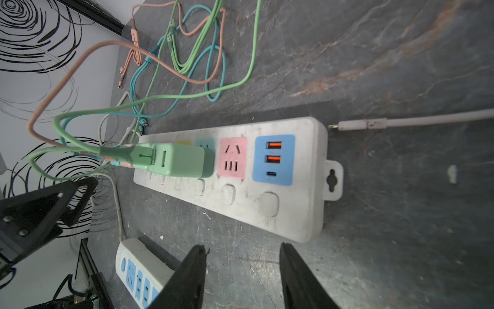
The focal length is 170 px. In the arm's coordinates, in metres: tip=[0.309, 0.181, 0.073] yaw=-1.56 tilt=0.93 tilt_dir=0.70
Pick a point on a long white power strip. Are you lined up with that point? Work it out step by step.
Long white power strip: pixel (268, 187)
Spot straight below the gripper: (272, 238)
Gap right in the image ≈ -0.001 m
Gap up in the image ≈ 0.033 m
Image right, in the arm's axes = (cos(yaw), sin(yaw)) = (cos(-1.56), sin(-1.56)) = (0.011, -1.000)
Image up, in the arm's axes = (-sin(yaw), cos(yaw)) = (1.000, 0.011)
Move = gap right · image right + gap up · image up = -0.001 · (0.011, -1.000) + 0.033 · (1.000, 0.011) = (0.033, 0.001) m
Goal = tip + move = (0.309, 0.181) + (0.033, 0.001) = (0.342, 0.182) m
Length of the move = √(0.033² + 0.001²) = 0.033 m
Lined up (within 0.02 m)? 0.033 ≥ 0.02, so no
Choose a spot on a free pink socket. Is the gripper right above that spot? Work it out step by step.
Free pink socket: pixel (232, 156)
Spot straight below the gripper: (272, 238)
Gap right in the image ≈ -0.036 m
Gap up in the image ≈ 0.058 m
Image right, in the arm's axes = (cos(yaw), sin(yaw)) = (cos(-1.56), sin(-1.56)) = (0.011, -1.000)
Image up, in the arm's axes = (-sin(yaw), cos(yaw)) = (1.000, 0.011)
Move = gap right · image right + gap up · image up = -0.036 · (0.011, -1.000) + 0.058 · (1.000, 0.011) = (0.058, 0.037) m
Goal = tip + move = (0.309, 0.181) + (0.058, 0.037) = (0.367, 0.218) m
Length of the move = √(0.058² + 0.037²) = 0.069 m
Lined up (within 0.02 m)? 0.069 ≥ 0.02, so no
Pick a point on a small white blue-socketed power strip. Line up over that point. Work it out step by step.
Small white blue-socketed power strip: pixel (143, 273)
Spot straight below the gripper: (272, 238)
Gap right in the image ≈ -0.207 m
Gap up in the image ≈ -0.073 m
Image right, in the arm's axes = (cos(yaw), sin(yaw)) = (cos(-1.56), sin(-1.56)) = (0.011, -1.000)
Image up, in the arm's axes = (-sin(yaw), cos(yaw)) = (1.000, 0.011)
Move = gap right · image right + gap up · image up = -0.207 · (0.011, -1.000) + (-0.073) · (1.000, 0.011) = (-0.075, 0.206) m
Goal = tip + move = (0.309, 0.181) + (-0.075, 0.206) = (0.234, 0.387) m
Length of the move = √((-0.075)² + 0.206²) = 0.219 m
Lined up to begin with (within 0.02 m)? 0.219 ≥ 0.02, so no
